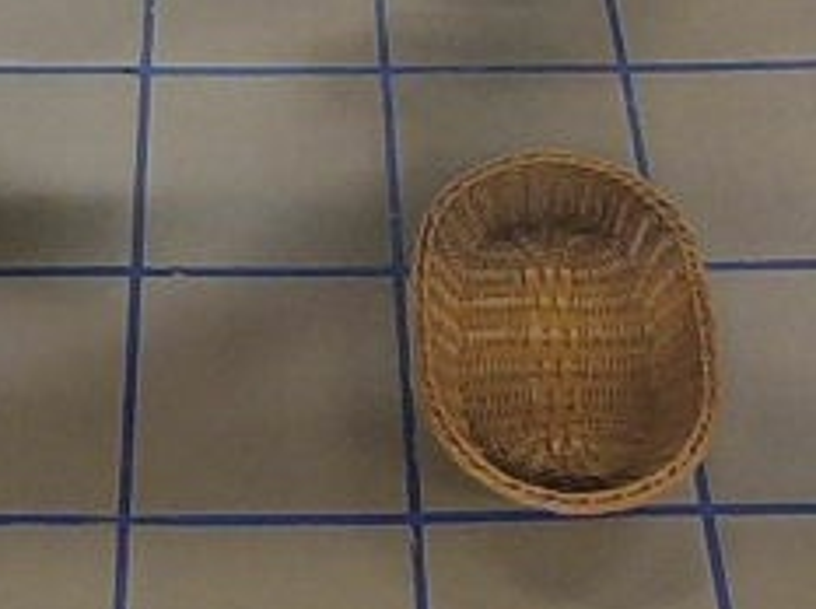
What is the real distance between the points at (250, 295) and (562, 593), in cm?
37.4
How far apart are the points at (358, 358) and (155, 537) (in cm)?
23.8
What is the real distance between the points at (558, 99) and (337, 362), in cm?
37.0
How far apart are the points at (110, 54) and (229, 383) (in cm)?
39.4
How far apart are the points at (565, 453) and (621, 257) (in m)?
0.203
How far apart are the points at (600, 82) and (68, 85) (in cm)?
53.0
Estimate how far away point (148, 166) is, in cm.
124.0
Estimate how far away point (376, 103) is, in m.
1.277
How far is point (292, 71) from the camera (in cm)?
129.7
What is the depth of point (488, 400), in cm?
109.6
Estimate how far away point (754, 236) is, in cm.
119.3
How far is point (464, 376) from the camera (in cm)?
109.8
